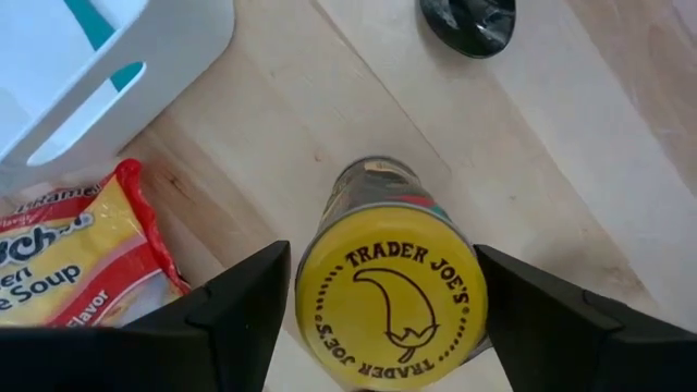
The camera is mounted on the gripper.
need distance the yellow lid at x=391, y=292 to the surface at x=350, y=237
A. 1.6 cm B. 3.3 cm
A.
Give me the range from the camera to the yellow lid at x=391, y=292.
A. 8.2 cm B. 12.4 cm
A.
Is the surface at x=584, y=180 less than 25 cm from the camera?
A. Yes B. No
A.
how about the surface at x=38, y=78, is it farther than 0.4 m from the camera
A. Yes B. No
B.
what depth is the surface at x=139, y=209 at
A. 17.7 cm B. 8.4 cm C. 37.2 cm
A.
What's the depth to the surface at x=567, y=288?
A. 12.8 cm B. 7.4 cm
B.
